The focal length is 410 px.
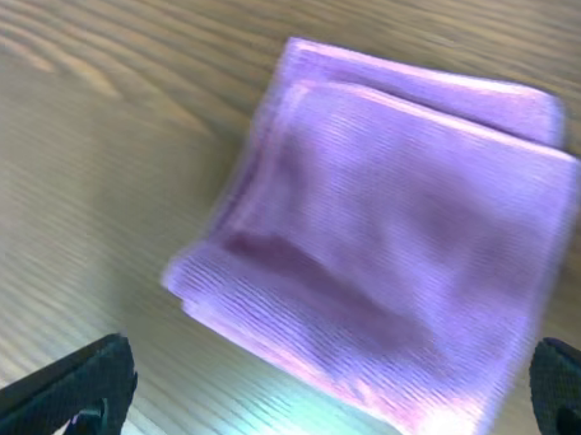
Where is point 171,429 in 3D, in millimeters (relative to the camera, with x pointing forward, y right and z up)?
(219, -61, -110)

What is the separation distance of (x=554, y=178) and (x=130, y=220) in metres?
0.22

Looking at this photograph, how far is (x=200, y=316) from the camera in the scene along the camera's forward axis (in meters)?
0.20

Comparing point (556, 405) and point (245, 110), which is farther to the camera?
point (245, 110)

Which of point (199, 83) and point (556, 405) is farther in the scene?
point (199, 83)

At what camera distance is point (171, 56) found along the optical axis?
26.8cm

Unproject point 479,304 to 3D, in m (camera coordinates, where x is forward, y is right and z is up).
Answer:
(0.170, 0.081, -0.037)

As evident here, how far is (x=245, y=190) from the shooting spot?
21.2 cm

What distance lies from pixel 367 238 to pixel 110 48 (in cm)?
21.7

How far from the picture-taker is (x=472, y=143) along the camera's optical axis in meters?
0.18

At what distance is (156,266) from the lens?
24.0 centimetres

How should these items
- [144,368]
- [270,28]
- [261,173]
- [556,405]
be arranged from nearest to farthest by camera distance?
[556,405] → [261,173] → [144,368] → [270,28]

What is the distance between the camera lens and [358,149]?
7.62 inches

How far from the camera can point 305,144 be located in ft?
0.66

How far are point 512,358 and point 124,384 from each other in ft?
0.48

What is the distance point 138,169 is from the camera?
0.842ft

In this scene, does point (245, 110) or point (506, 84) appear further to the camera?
point (245, 110)

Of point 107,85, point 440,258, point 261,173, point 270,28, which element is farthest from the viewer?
point 107,85

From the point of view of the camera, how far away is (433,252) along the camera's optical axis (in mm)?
182

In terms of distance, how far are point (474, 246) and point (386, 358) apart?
2.43 inches

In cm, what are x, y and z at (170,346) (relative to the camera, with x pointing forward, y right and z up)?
(22.8, -6.4, -6.9)

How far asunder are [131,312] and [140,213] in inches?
2.24

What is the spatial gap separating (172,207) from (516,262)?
182 millimetres
